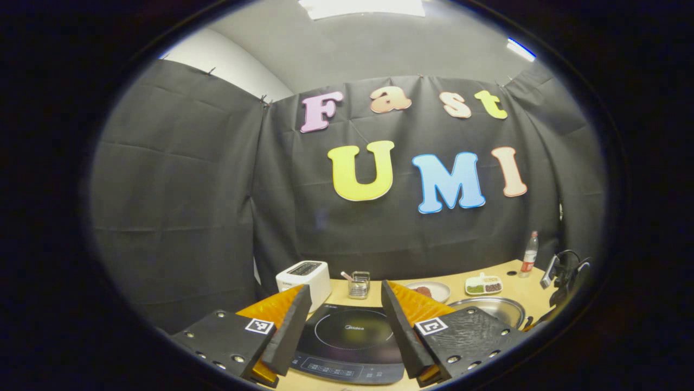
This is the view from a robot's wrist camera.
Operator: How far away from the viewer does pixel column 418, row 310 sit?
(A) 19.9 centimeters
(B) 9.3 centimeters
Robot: B
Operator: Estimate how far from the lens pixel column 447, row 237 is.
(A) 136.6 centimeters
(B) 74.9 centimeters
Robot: B
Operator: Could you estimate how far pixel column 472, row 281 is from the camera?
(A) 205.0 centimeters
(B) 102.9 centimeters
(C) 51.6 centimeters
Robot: C
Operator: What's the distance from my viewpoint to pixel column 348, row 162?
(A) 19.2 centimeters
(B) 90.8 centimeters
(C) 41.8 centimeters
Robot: B
